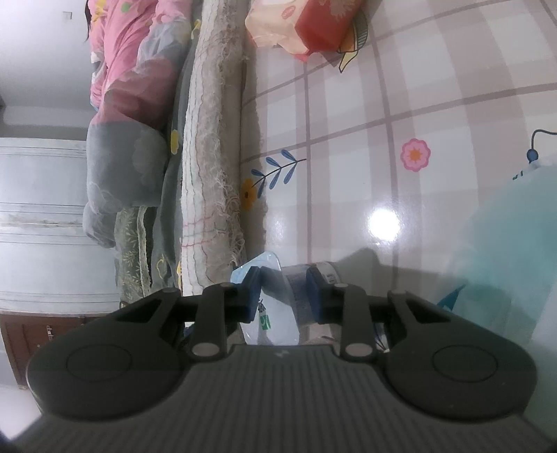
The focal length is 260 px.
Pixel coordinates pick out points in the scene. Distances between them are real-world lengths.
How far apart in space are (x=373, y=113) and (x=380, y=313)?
0.129m

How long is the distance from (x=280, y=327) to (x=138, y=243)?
1.741 feet

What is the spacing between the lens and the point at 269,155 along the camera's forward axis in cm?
22.6

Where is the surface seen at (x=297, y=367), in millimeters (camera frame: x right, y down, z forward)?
(3, 34, 53)

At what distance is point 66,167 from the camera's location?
204.7cm

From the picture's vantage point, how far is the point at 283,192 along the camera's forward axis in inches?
8.27

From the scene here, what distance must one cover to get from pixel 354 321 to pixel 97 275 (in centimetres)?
305.3

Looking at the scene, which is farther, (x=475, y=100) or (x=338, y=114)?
(x=338, y=114)

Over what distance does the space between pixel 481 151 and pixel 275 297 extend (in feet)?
0.444

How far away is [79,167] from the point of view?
2155mm

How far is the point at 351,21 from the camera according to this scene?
0.542ft

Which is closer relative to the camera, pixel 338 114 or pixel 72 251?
pixel 338 114

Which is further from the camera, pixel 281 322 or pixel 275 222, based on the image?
pixel 275 222

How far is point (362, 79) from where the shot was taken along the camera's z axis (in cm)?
16.0

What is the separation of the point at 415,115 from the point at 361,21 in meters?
0.102

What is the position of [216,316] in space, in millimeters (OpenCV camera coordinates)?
(-20, 29, 72)

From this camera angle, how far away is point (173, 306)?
0.250 feet

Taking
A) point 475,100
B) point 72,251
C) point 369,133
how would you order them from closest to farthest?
point 475,100, point 369,133, point 72,251

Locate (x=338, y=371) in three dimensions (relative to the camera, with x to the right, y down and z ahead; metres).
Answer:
(0.013, 0.035, 0.051)

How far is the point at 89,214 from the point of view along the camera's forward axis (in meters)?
0.697

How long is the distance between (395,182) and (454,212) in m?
0.040

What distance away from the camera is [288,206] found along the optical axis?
20.7cm

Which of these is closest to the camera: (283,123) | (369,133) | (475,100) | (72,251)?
(475,100)
